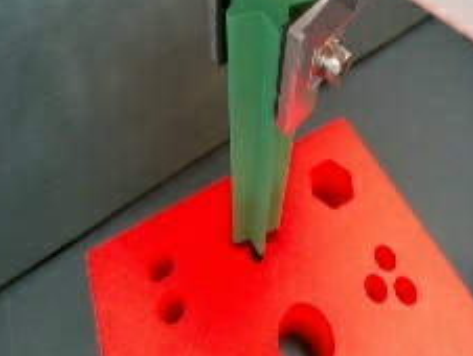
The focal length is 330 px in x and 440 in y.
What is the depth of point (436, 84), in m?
0.395
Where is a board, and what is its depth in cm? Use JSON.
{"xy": [375, 325], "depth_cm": 21.0}
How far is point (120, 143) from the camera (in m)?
0.301
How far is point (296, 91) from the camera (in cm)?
12.0
